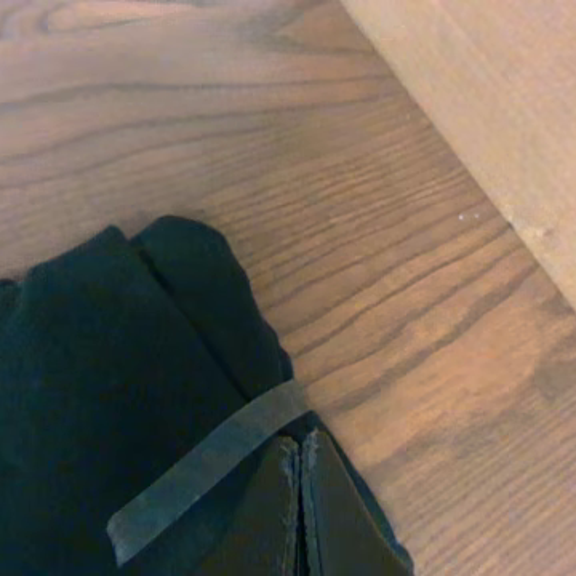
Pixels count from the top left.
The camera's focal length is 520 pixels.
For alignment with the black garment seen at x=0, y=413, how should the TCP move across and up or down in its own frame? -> 8.8 cm left; 2.6 cm down
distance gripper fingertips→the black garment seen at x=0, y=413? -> Approx. 10.4 cm
